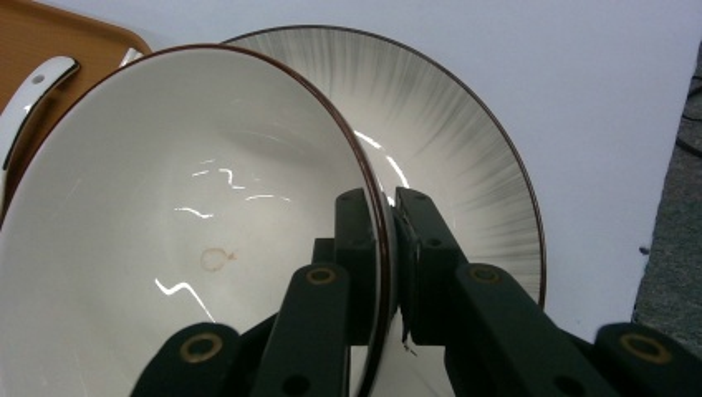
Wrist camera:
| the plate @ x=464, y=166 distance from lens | 0.140m |
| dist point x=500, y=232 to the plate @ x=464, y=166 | 0.029m |
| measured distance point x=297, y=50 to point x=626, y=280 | 0.163m |
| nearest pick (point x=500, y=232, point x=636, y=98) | point x=500, y=232 |
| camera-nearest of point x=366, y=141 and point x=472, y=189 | point x=472, y=189 |
